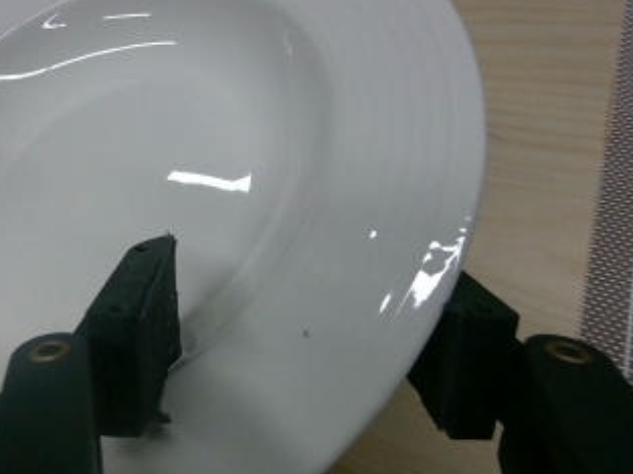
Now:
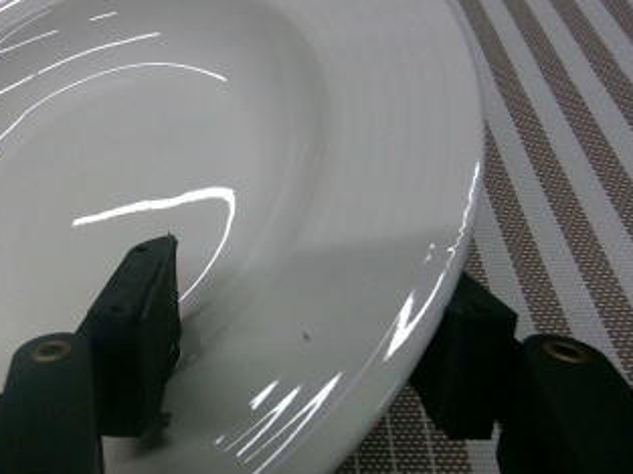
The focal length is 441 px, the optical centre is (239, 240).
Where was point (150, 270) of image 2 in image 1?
on the gripper
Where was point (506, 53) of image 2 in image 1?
out of view
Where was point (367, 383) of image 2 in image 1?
moved
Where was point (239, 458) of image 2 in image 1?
moved
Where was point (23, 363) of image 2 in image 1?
on the gripper
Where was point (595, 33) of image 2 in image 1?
out of view
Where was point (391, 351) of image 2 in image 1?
moved
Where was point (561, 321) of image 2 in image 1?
out of view
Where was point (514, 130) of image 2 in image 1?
out of view
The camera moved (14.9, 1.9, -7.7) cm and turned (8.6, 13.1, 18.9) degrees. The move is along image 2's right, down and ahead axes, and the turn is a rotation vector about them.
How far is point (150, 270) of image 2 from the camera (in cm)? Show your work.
Match in image 1: it moves with the camera, so can't triangulate
Depth by eye: about 7.8 cm
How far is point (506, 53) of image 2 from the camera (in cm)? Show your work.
Match in image 1: out of view, so can't triangulate
Depth by eye: about 24.3 cm
